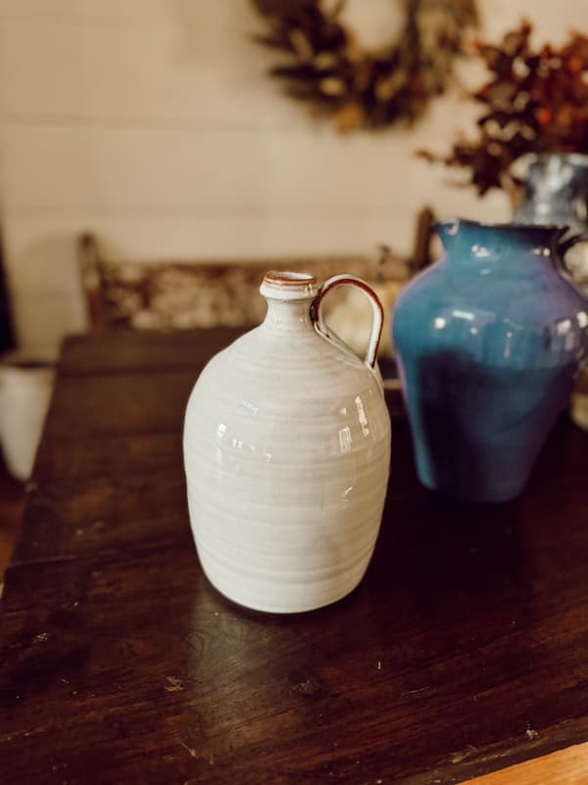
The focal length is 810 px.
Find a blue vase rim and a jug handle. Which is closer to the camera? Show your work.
Blue vase rim: at (504, 227), depth ~ 75.5 cm
Jug handle: at (374, 309), depth ~ 66.5 cm
Depths: 66.5 < 75.5
Closer: jug handle
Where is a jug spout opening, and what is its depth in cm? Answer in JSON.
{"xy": [288, 286], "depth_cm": 62.0}
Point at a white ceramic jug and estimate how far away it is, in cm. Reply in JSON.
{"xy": [287, 454], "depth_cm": 59.4}
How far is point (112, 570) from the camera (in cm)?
71.7
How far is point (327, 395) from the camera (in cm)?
60.4
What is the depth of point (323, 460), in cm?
60.0
